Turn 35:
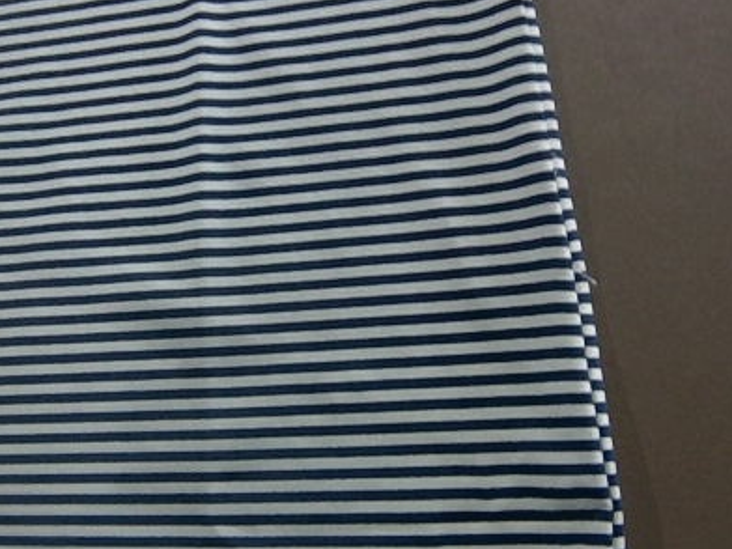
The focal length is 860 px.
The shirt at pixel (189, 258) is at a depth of 11.0 in.
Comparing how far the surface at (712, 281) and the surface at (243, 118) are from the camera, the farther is the surface at (243, 118).
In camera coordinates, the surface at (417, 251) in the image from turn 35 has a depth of 10.3 in.
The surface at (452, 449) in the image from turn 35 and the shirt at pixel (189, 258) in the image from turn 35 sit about 4.1 in from each other.
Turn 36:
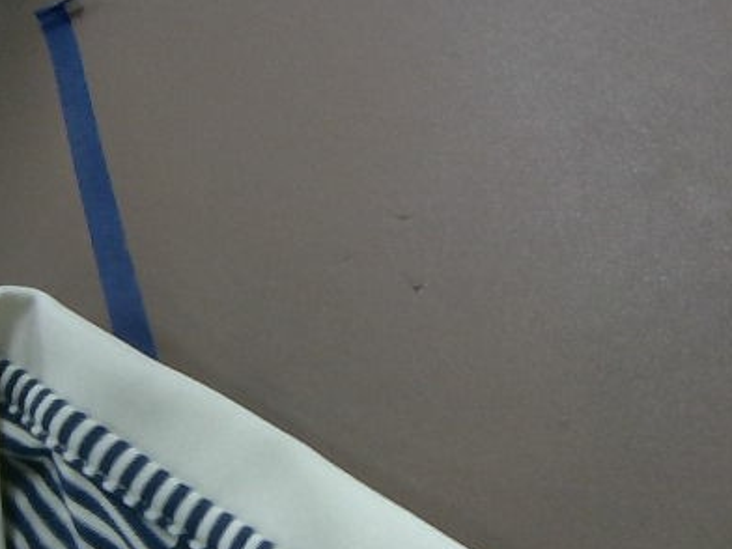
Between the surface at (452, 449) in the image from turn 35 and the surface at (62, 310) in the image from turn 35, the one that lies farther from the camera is the surface at (62, 310) in the image from turn 35.
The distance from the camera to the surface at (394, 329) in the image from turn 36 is 8.5 in.
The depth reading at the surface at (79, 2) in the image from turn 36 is 11.8 in.
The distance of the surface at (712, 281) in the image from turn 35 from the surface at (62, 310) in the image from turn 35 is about 8.0 in.
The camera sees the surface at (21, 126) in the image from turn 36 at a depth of 11.2 in.
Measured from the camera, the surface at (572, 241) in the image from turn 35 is 9.8 in away.
